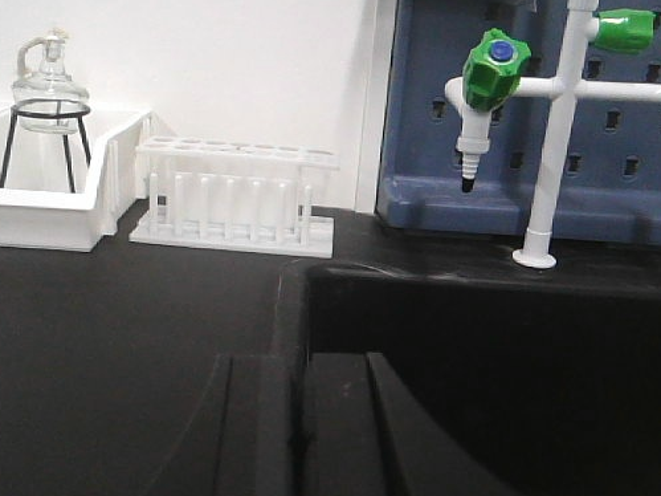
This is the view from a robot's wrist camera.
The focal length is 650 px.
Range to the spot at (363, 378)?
0.110 m.

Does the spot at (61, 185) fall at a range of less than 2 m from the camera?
yep

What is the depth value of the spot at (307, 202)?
It's 0.734 m away.

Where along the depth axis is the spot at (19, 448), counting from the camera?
0.393 m or so.

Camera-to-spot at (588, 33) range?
Estimated at 0.627 m.

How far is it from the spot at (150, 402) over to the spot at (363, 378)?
Approximately 0.368 m.

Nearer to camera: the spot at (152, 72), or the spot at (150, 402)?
the spot at (150, 402)

